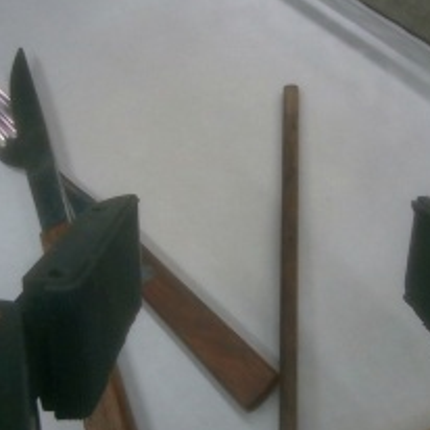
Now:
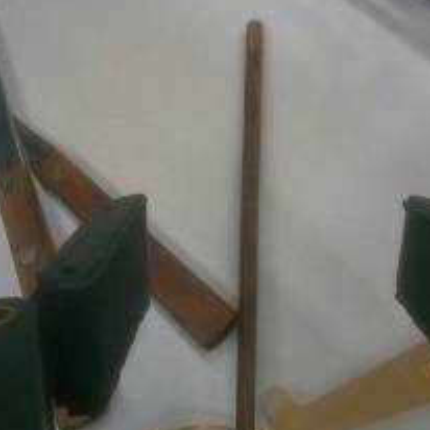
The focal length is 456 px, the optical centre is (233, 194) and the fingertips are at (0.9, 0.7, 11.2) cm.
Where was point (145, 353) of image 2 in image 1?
[183, 412]
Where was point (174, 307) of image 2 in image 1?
[216, 367]
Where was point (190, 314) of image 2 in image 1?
[232, 374]
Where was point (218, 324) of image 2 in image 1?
[259, 384]
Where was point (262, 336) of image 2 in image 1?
[303, 398]
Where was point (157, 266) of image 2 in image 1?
[198, 324]
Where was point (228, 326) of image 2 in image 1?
[269, 387]
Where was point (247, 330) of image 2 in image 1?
[288, 391]
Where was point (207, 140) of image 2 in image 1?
[246, 199]
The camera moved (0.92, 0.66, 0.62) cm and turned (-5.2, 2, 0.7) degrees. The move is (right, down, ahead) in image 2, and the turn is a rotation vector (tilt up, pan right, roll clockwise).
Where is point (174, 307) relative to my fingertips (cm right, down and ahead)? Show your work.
Same point in image 1: (216, 367)
Lens distortion: small
Corrected for the turn = (216, 367) rotated by (5.2, -2, -0.7) degrees = (203, 322)
Disparity in x = 203 − 174 = 29 px
Pixels from centre = 203 − 233 = -30 px
Depth = (focal length × move right − pixels from centre × move ahead) ÷ disparity = (456 × 0.92 − (-30) × 0.62) ÷ 29 = (419.52 − (-18.6)) ÷ 29 = 438.12 ÷ 29 = 15.1 cm
Right of the camera = (x − centre x) × depth ÷ focal length = (174 − 233) × 15.1 ÷ 456 = -2.0 cm
Down from the camera = (y − centre y) × depth ÷ focal length = (307 − 194) × 15.1 ÷ 456 = 3.7 cm
From the fingertips = (right, down, depth) − fingertips = (-2.0, 3.7, 15.1) − (0.9, 0.7, 11.2) = (-2.9, 3.0, 3.9) cm
Would the fingertips close on that exact spot? no
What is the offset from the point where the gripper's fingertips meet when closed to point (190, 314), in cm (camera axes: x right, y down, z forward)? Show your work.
Same point in image 1: (232, 374)
Lens distortion: small
Corrected for the turn = (232, 374) rotated by (5.2, -2, -0.7) degrees = (218, 328)
Disparity in x = 218 − 190 = 28 px
Pixels from centre = 218 − 233 = -15 px
Depth = (focal length × move right − pixels from centre × move ahead) ÷ disparity = (456 × 0.92 − (-15) × 0.62) ÷ 28 = (419.52 − (-9.3)) ÷ 28 = 428.82 ÷ 28 = 15.3 cm
Right of the camera = (x − centre x) × depth ÷ focal length = (190 − 233) × 15.3 ÷ 456 = -1.4 cm
Down from the camera = (y − centre y) × depth ÷ focal length = (314 − 194) × 15.3 ÷ 456 = 4.0 cm
From the fingertips = (right, down, depth) − fingertips = (-1.4, 4.0, 15.3) − (0.9, 0.7, 11.2) = (-2.3, 3.3, 4.1) cm
Would the fingertips close on that exact spot? no
